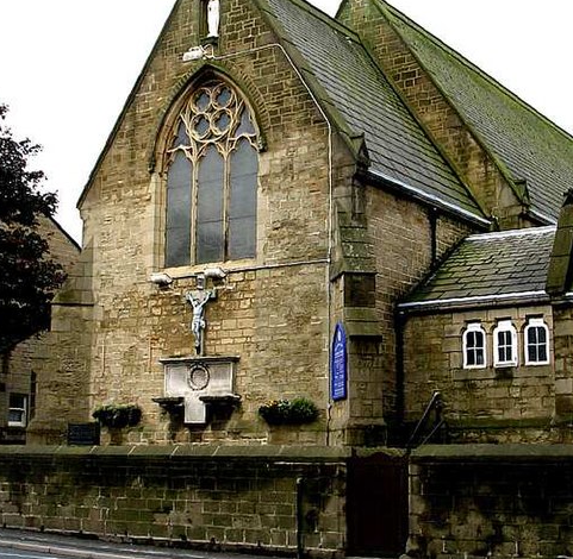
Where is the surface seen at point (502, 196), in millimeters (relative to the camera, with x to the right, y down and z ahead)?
(5470, -2102, 27575)

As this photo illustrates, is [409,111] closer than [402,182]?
No

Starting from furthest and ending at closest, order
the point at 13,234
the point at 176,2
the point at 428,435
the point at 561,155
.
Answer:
the point at 561,155, the point at 13,234, the point at 176,2, the point at 428,435

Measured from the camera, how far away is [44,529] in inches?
819

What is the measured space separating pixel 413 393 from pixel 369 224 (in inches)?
144

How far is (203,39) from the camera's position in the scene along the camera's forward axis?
25038mm

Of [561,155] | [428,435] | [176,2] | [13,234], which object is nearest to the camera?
[428,435]

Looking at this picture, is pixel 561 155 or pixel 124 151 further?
pixel 561 155

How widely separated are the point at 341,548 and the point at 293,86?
10.5 m

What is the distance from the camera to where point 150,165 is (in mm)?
25389

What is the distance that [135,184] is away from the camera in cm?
2566

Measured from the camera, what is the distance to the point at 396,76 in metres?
30.7

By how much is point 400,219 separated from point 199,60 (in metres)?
6.00

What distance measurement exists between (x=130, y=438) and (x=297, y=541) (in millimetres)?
7526

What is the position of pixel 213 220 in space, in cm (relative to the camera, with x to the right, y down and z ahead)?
(-164, -133, 2453)

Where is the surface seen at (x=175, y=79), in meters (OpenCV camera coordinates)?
(-2.60, -4.71, 25.36)

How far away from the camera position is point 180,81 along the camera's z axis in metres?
25.2

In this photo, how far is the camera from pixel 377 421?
2030 centimetres

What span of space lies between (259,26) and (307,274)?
5.96m

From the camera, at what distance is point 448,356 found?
22558 mm

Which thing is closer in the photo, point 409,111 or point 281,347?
point 281,347

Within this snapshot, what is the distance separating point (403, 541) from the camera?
1718cm

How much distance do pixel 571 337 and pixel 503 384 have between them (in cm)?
209
